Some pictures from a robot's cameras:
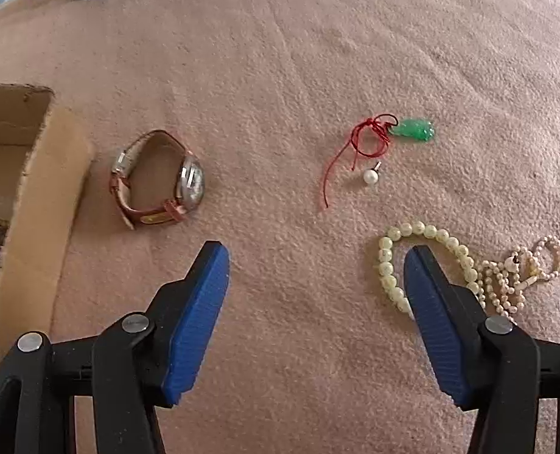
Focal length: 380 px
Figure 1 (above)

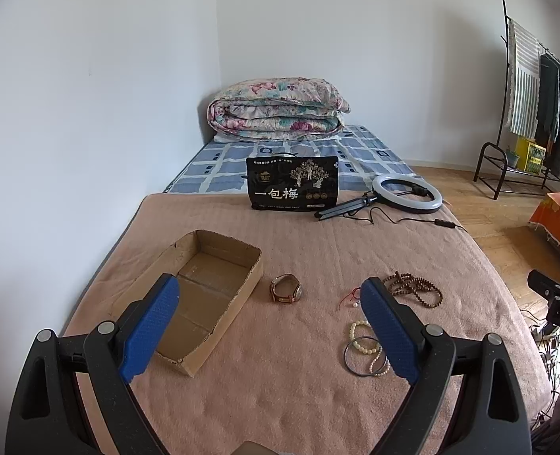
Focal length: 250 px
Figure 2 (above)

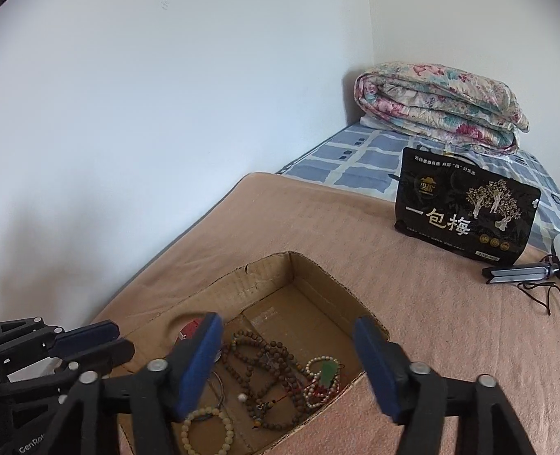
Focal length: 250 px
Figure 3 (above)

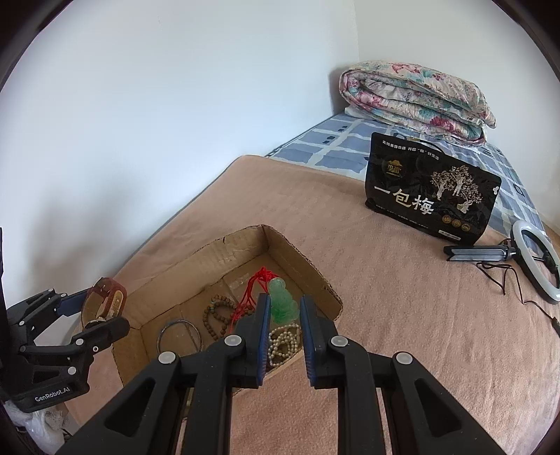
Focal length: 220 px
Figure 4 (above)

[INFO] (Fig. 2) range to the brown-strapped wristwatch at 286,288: 45 cm.
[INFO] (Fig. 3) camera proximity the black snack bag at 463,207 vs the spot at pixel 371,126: The black snack bag at 463,207.
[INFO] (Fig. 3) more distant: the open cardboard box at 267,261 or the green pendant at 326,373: The open cardboard box.
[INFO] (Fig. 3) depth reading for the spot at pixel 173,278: 37 cm.
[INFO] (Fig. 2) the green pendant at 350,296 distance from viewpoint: 43 cm.
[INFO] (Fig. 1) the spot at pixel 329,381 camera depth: 18 cm.
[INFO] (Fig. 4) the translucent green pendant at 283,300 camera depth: 12 cm.
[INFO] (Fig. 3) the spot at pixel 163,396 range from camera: 6 cm.
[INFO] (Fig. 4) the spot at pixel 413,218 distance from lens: 33 cm.
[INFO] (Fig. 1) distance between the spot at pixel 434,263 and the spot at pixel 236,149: 16 cm.
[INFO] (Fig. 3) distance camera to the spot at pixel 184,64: 36 cm.
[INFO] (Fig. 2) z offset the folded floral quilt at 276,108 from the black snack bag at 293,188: 52 cm.
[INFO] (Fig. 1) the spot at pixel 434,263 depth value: 10 cm.
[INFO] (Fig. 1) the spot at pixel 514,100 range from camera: 24 cm.
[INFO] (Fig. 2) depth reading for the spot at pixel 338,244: 55 cm.
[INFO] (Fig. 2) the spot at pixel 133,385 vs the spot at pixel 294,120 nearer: The spot at pixel 133,385.
